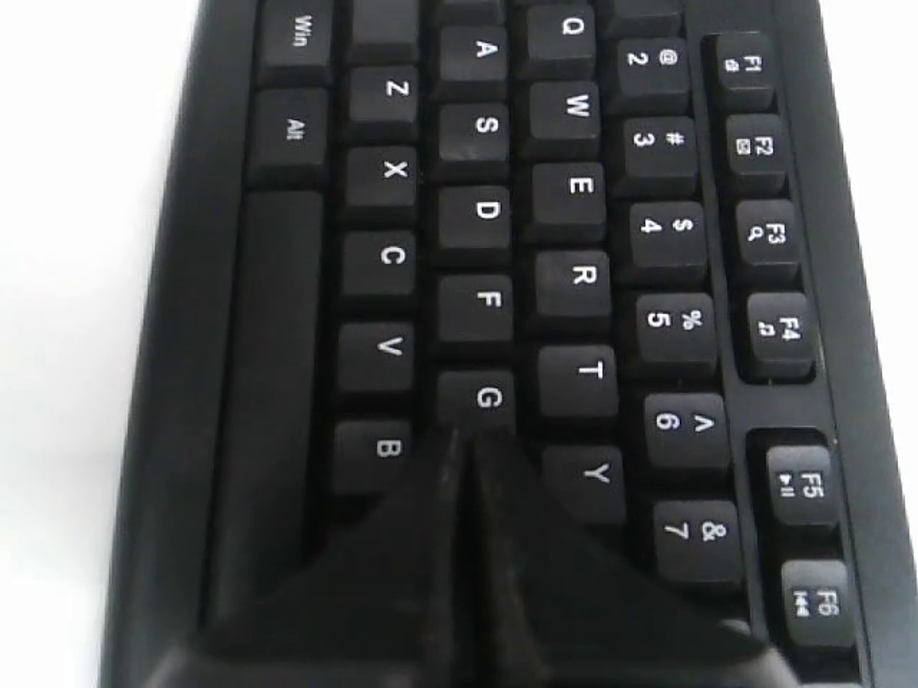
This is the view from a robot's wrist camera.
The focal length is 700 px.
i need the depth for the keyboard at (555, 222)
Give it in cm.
Roughly 14.0 cm
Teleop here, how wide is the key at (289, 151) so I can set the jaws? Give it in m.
Roughly 0.016 m
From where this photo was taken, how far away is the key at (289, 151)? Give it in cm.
Roughly 14.8 cm
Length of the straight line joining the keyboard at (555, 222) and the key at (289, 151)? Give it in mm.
Roughly 57 mm
